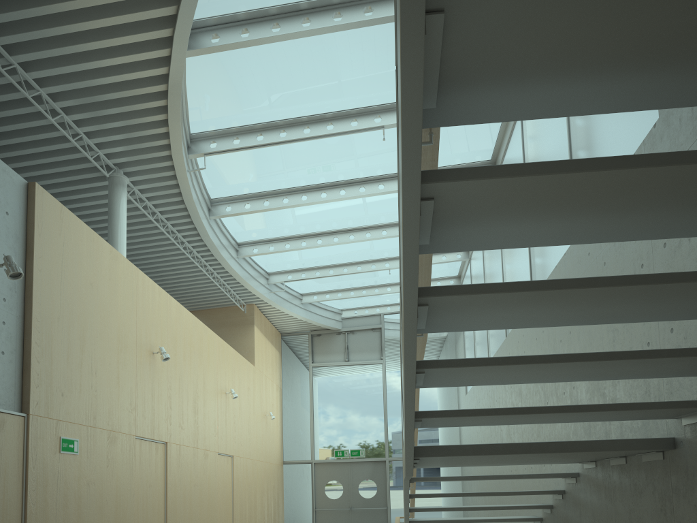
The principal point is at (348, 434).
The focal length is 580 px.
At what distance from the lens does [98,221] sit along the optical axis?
8396mm

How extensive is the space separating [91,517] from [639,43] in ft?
19.1

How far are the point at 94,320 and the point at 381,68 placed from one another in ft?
13.8

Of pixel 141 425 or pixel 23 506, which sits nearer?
pixel 23 506

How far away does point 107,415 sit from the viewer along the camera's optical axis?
6.21 meters

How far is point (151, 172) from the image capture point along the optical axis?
7.22 metres

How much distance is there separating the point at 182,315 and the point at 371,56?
13.8ft

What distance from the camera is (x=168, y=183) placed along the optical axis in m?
7.48

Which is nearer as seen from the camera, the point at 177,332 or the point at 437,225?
the point at 437,225

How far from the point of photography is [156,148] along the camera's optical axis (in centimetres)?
677

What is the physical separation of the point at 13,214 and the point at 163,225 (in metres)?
4.09

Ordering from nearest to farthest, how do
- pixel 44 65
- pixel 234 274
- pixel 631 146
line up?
1. pixel 631 146
2. pixel 44 65
3. pixel 234 274

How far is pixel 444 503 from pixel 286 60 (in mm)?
11053

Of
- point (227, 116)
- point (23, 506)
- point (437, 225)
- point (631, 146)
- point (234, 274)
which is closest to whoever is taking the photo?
point (437, 225)

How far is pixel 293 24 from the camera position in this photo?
18.2 feet

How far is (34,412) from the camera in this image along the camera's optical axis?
16.3 ft

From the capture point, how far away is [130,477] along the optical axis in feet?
21.9

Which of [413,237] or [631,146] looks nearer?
[413,237]

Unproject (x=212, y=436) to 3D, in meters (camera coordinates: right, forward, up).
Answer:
(-2.28, 9.70, -0.02)

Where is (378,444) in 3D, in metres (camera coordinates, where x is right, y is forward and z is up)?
(0.79, 15.35, -0.26)

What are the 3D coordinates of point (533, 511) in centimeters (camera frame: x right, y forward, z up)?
(224, 702, -93)

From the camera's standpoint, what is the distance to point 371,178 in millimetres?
8839

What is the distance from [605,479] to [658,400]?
3.69ft
